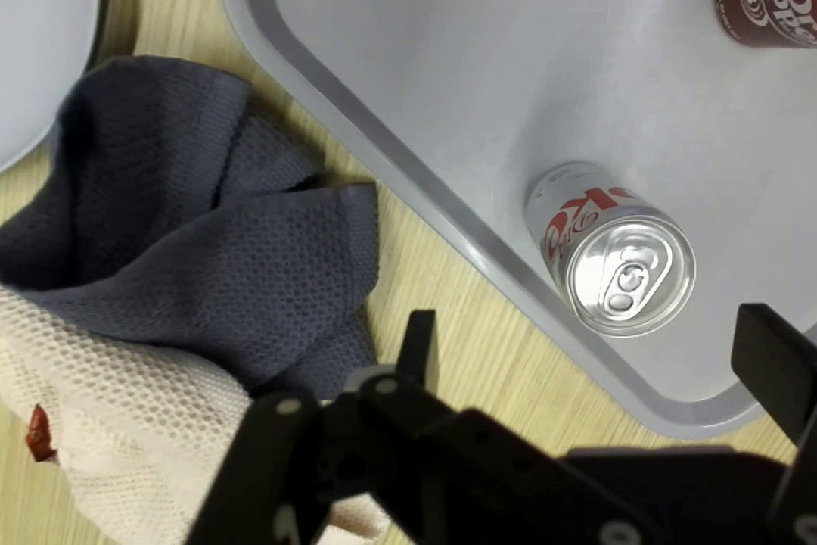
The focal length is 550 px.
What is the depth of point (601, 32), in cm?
28.7
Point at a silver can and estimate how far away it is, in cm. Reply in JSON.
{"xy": [616, 250], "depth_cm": 21.9}
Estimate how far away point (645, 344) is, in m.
0.36
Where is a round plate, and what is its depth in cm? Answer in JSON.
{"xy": [45, 29], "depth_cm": 26.5}
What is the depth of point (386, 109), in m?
0.29
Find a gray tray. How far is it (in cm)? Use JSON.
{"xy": [788, 146], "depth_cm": 31.6}
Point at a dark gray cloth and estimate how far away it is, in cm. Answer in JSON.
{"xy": [176, 244], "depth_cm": 25.8}
